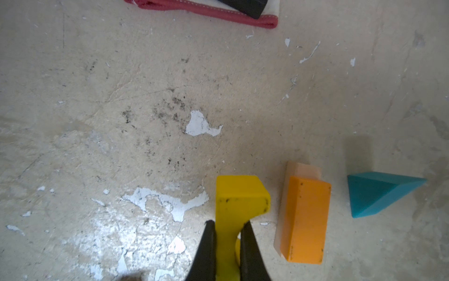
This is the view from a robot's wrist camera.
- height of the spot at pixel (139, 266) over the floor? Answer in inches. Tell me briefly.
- It's 0.0 in up.
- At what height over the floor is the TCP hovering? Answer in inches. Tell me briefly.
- The tips are 1.8 in up.
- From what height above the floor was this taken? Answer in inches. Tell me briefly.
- It's 5.5 in up.
